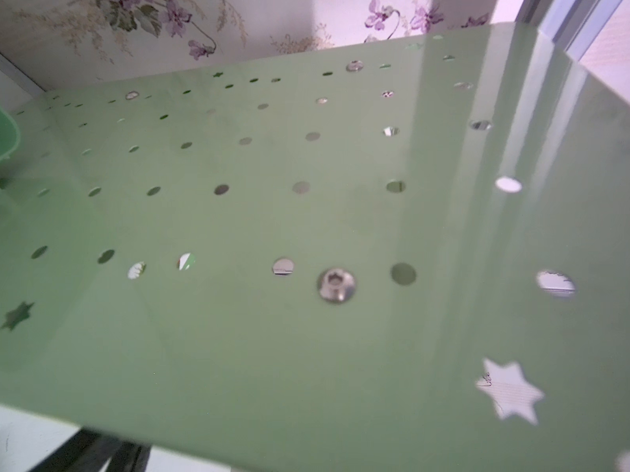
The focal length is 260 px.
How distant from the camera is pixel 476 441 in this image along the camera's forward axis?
4.6 cm

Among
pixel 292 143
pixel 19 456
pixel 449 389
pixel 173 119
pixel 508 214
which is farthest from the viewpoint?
pixel 19 456

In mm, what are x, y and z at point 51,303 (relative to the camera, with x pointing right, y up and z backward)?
(-78, -19, -72)

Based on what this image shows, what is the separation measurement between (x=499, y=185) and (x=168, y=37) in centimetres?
26.4

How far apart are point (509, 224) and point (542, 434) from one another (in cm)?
4.3

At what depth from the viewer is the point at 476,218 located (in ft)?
0.239

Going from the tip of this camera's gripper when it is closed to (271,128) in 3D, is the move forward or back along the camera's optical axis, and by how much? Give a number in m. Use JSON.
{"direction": "forward", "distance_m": 0.022}

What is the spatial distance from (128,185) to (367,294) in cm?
10.4

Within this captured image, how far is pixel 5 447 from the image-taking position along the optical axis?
0.194 m

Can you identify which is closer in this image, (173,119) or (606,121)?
(606,121)

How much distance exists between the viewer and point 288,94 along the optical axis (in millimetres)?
138

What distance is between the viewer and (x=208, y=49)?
224 mm

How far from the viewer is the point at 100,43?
20.8 cm

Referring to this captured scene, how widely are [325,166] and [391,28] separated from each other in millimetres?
190

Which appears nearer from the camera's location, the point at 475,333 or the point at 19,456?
the point at 475,333

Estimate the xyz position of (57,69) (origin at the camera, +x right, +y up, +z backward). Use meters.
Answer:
(-0.231, 0.140, -0.216)

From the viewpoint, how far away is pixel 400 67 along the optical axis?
0.137 metres

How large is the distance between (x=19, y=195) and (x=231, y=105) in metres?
0.108

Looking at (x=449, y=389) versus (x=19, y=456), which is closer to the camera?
(x=449, y=389)

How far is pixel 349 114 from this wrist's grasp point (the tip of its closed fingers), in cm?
10.3

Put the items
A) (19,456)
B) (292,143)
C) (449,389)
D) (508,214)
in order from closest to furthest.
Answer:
(449,389) < (508,214) < (292,143) < (19,456)

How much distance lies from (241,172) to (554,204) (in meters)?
0.094

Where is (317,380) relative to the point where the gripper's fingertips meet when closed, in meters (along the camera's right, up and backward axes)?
(0.008, 0.022, 0.042)

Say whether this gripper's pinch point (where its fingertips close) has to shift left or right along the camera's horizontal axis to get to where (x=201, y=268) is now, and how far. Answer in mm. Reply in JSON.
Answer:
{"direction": "left", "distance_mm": 25}

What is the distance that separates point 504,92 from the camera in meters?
0.109

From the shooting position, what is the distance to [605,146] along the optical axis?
83 mm

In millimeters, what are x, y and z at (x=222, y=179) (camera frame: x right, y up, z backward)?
(-36, 20, -99)
